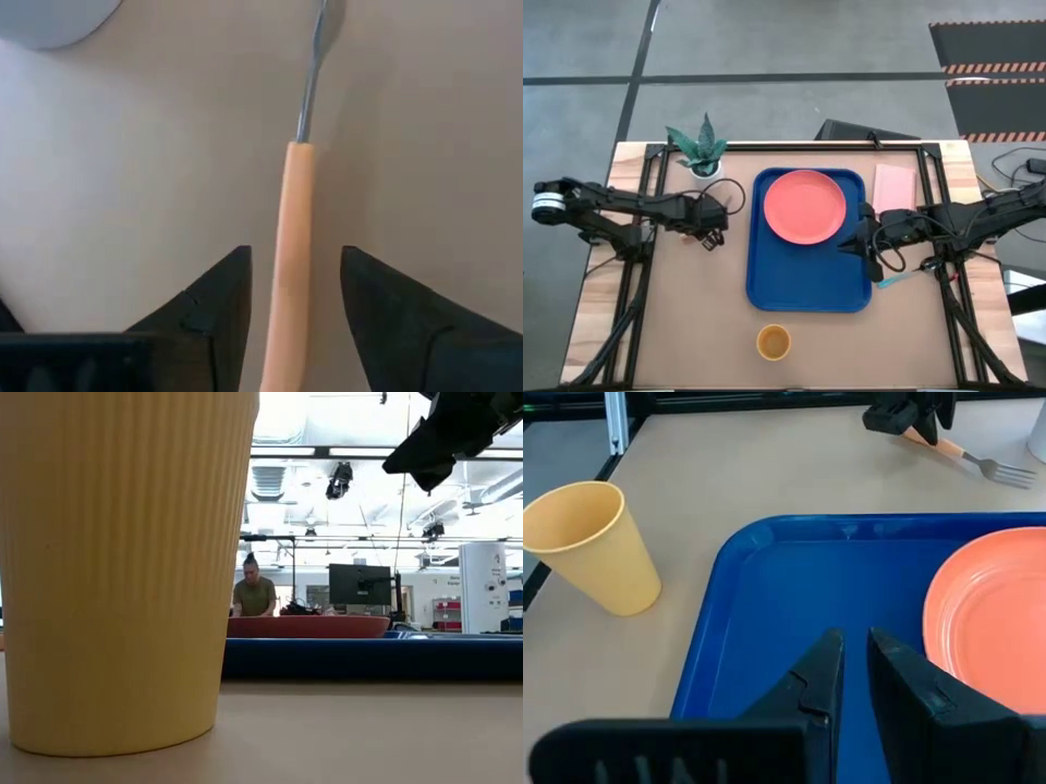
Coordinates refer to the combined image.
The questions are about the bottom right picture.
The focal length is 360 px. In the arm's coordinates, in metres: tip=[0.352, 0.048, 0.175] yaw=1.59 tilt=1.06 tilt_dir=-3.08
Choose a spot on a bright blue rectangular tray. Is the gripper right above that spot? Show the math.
Bright blue rectangular tray: at (799, 578)
Where the gripper would land: (864, 780)
Gap right in the picture ≈ -0.055 m
Gap up in the picture ≈ 0.179 m
Picture right, in the arm's axes = (cos(yaw), sin(yaw)) = (cos(1.59), sin(1.59)) = (-0.019, 1.000)
Picture up, in the arm's axes = (-sin(yaw), cos(yaw)) = (-1.000, -0.019)
Move = gap right × picture right + gap up × picture up = -0.055 × (-0.019, 1.000) + 0.179 × (-1.000, -0.019) = (-0.178, -0.058) m
Goal = tip + move = (0.352, 0.048) + (-0.178, -0.058) = (0.174, -0.010) m
Length of the move = √((-0.178)² + (-0.058)²) = 0.187 m
Lined up (within 0.02 m)? 0.187 ≥ 0.02, so no
